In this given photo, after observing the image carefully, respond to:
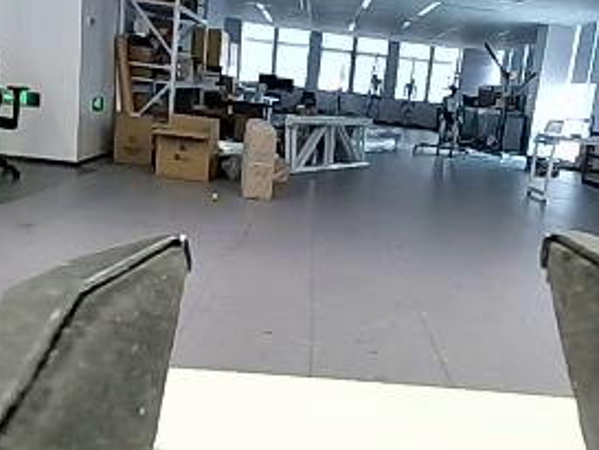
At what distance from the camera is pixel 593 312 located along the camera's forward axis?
79 mm

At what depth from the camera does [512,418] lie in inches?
17.57

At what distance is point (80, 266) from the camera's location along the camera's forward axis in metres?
0.080

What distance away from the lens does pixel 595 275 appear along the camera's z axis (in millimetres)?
78

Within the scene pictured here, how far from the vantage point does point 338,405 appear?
17.75 inches

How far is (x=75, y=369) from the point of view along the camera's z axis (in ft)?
0.235
